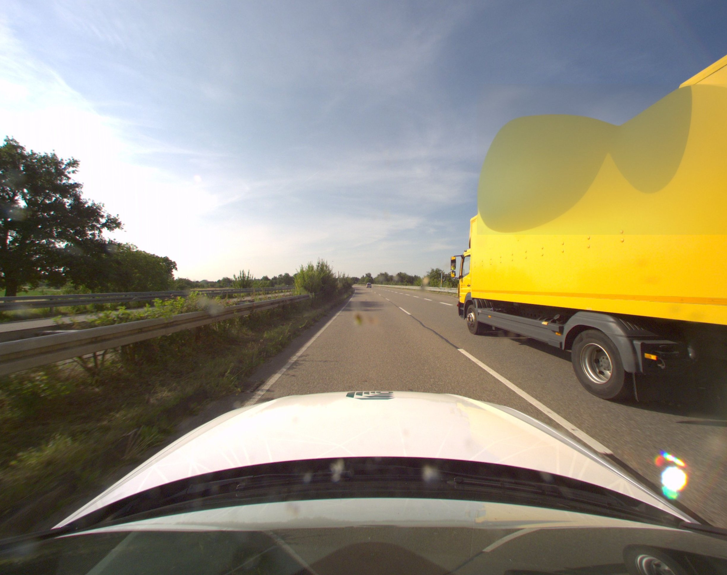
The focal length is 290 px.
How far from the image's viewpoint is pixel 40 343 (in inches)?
117

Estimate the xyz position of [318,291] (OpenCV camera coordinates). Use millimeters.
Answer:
(-2821, 260, 18372)

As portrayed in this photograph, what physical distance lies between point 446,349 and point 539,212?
329cm

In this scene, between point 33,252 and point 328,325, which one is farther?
point 33,252

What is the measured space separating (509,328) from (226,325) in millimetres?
6417

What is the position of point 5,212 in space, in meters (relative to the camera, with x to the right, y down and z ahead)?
(-28.16, -5.84, 22.77)

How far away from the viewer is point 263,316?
9.26 m

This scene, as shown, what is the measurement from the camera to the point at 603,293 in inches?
140

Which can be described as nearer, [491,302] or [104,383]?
[104,383]

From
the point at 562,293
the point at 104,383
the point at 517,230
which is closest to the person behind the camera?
the point at 104,383

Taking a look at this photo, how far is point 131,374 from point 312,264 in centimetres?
1852

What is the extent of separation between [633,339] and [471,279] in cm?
513

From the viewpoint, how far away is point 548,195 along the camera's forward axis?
4.65m

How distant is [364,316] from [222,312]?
7624mm

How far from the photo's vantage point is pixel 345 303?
23.0 m

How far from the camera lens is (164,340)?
4922 millimetres

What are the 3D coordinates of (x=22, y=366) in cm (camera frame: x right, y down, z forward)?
(-332, 76, 284)

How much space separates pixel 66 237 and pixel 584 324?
37.3 meters

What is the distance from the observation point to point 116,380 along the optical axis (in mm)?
3884

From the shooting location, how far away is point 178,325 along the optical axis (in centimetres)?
518

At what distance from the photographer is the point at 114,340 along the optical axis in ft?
12.5

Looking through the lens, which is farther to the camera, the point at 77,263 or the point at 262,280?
the point at 262,280

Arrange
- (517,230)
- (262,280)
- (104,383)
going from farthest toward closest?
(262,280), (517,230), (104,383)
